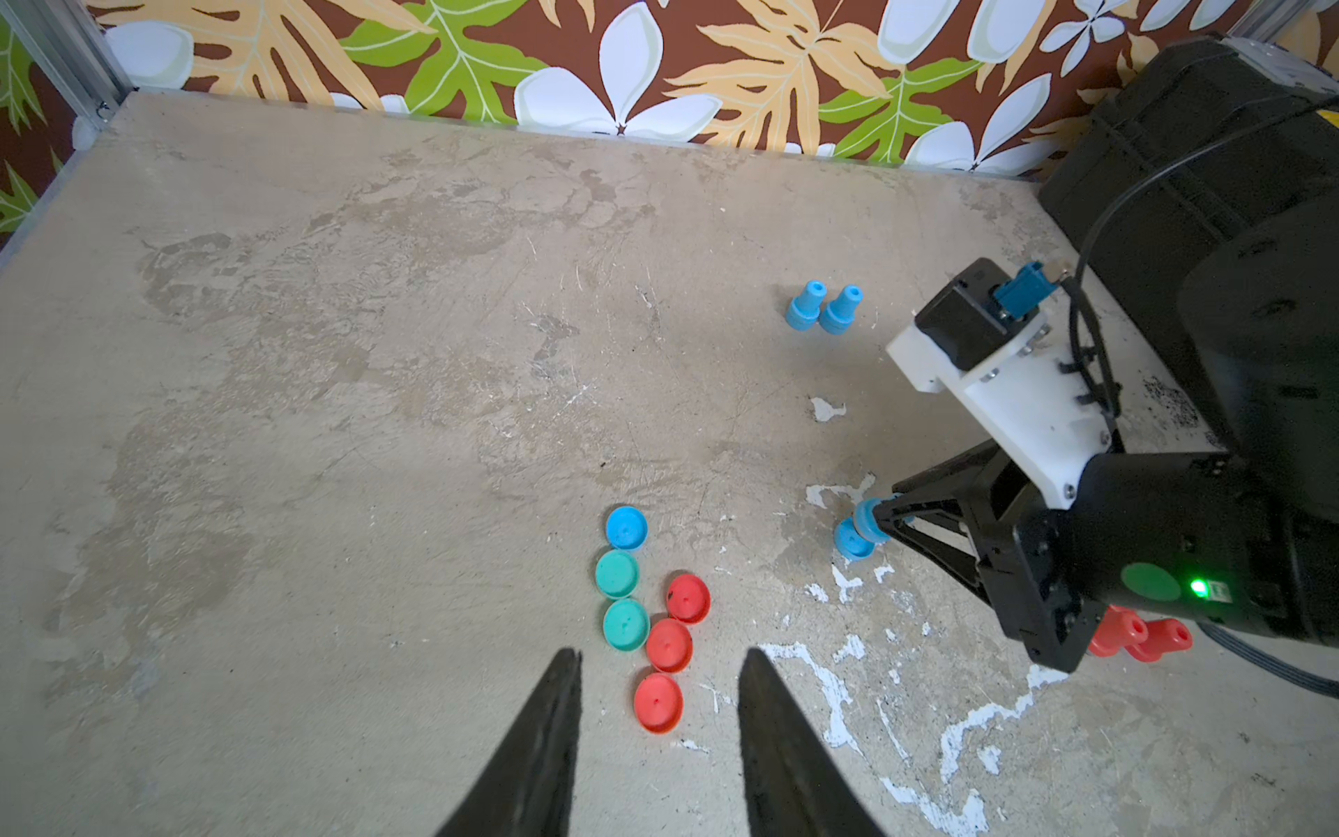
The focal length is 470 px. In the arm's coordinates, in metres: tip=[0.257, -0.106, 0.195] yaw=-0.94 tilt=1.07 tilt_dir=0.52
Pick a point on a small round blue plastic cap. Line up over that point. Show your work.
Small round blue plastic cap: at (625, 527)
Where the gripper would land: (594, 718)
Gap right in the picture ~ 0.012 m
Gap up in the picture ~ 0.096 m
Picture right, in the arm's axes = (cos(yaw), sin(yaw)) = (cos(-0.94), sin(-0.94)) = (0.590, -0.808)
Picture up, in the arm's axes = (-sin(yaw), cos(yaw)) = (0.808, 0.590)
Move = gap right * picture right + gap up * picture up = 0.012 * (0.590, -0.808) + 0.096 * (0.808, 0.590) = (0.085, 0.047) m
New position = tip + move = (0.257, -0.106) + (0.085, 0.047) = (0.342, -0.059) m
Length of the move = sqrt(0.085**2 + 0.047**2) = 0.097 m
Lined up before moving (within 0.02 m)? 0.097 >= 0.02, so no
